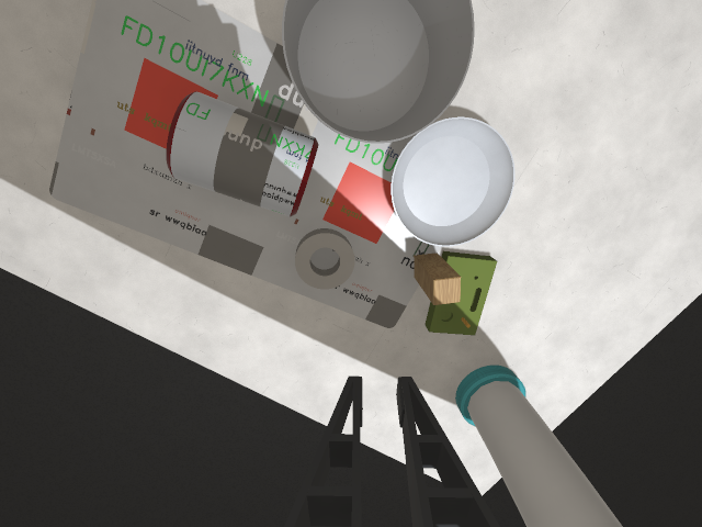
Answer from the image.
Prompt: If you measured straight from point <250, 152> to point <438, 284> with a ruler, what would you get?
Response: 20 cm

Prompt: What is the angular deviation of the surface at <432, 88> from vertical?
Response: 7 deg

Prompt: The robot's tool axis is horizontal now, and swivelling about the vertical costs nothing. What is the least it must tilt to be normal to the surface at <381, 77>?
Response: 90 deg

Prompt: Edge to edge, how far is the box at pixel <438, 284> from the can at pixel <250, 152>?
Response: 14 cm

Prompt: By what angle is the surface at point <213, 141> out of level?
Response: 13 deg

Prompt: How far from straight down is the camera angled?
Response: 22 deg

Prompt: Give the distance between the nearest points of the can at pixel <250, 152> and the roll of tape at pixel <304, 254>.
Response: 3 cm

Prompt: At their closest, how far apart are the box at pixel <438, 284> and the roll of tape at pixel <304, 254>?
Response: 7 cm

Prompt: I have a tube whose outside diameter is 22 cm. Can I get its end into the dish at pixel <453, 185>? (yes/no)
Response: no

